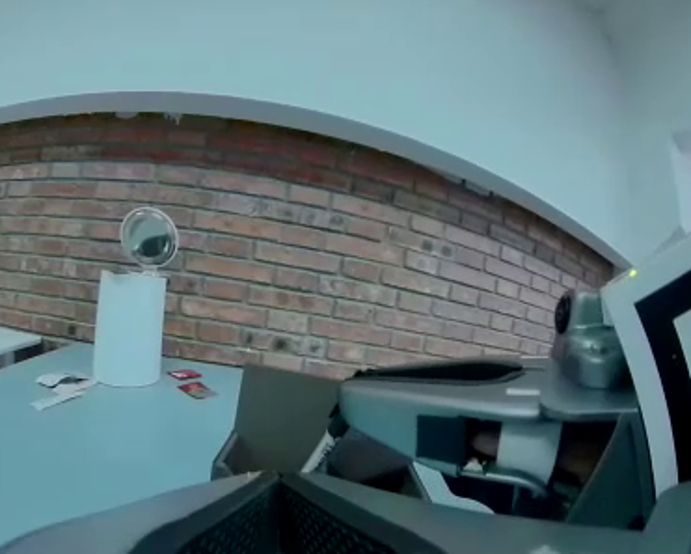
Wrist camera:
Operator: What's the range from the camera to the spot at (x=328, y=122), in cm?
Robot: 67.4 cm
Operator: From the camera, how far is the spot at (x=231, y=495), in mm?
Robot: 67 mm
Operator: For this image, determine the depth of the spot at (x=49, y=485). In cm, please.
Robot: 11.8 cm
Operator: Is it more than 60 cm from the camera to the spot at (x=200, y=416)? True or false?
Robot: false
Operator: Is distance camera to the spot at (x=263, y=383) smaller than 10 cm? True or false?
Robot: false
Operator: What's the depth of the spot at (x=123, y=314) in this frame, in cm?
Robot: 39.0 cm
